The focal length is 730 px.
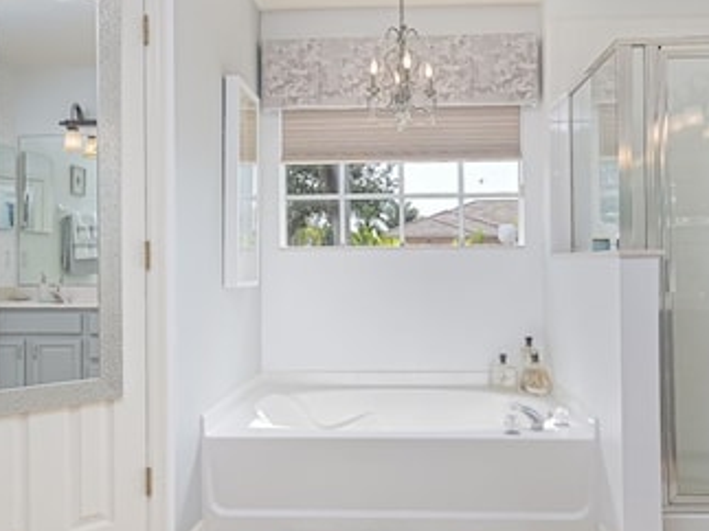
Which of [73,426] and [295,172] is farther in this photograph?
[295,172]

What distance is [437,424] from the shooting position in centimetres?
373

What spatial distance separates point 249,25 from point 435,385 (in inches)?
84.5

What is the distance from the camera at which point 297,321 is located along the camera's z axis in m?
4.07

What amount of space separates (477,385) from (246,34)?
2210 mm

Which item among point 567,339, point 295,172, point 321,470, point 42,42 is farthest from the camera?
point 295,172

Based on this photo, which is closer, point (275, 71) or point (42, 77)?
point (42, 77)

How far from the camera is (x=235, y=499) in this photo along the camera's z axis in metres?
2.92

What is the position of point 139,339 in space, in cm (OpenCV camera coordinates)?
(-71, 24, 246)

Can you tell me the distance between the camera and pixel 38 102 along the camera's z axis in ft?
7.38

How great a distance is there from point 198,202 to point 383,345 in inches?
60.9

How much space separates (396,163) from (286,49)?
33.9 inches

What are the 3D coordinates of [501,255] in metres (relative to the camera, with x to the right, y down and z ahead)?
(0.81, -0.06, 3.99)

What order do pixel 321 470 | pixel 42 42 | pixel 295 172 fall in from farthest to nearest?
pixel 295 172, pixel 321 470, pixel 42 42

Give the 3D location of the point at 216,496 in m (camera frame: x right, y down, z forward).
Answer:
(-0.54, 0.91, 2.93)

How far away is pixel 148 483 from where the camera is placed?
8.17ft

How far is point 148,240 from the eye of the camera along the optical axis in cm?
247

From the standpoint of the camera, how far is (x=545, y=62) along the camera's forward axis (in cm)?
383

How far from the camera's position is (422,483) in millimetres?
2855

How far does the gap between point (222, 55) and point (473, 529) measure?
2.25 m

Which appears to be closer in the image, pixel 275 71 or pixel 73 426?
pixel 73 426

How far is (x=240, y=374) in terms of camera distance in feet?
11.8

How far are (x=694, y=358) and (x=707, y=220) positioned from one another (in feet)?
1.80
